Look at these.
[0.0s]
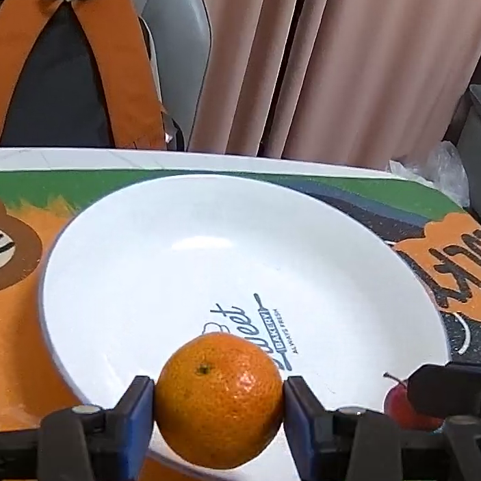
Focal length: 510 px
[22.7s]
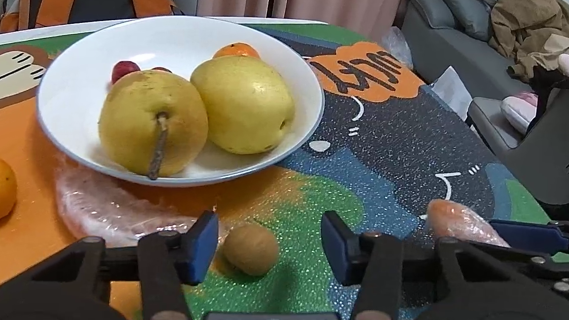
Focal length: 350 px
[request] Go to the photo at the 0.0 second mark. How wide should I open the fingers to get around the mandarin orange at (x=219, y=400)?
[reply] 33mm
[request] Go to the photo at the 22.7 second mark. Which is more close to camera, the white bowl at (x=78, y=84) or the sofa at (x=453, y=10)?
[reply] The white bowl
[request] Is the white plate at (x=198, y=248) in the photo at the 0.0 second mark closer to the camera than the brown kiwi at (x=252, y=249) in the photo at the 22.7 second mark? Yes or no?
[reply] No
